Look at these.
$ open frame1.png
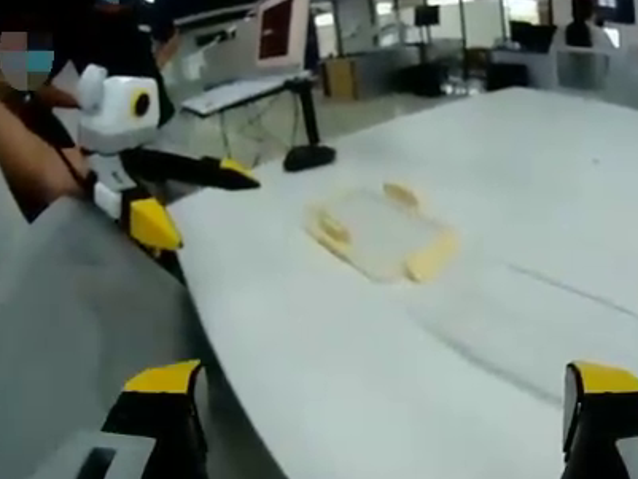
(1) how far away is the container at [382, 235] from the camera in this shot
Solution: 37.0 cm.
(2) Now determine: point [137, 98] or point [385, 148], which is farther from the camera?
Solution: Point [385, 148].
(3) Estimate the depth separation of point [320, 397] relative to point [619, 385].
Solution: 16.3 cm.
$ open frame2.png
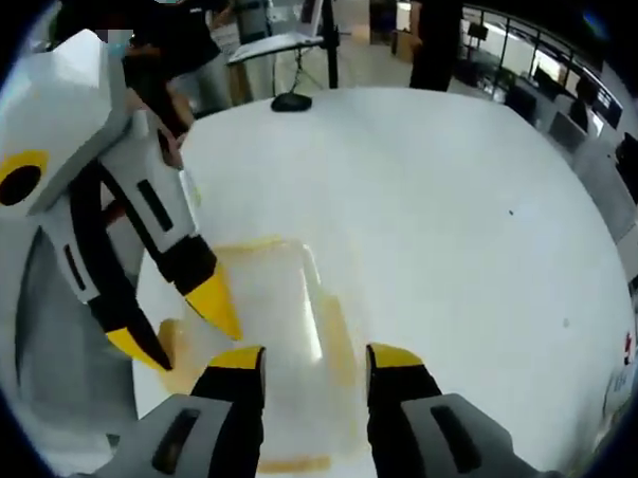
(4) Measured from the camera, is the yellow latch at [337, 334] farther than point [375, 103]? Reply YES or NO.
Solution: NO.
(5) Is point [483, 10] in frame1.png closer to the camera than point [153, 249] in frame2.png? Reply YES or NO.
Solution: NO.
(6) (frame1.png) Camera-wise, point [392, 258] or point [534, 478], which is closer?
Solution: Point [534, 478].
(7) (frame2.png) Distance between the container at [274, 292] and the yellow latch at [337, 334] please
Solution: 8.0 cm.
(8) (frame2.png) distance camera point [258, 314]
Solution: 21.9 cm.
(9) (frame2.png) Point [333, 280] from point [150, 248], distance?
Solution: 18.4 cm.
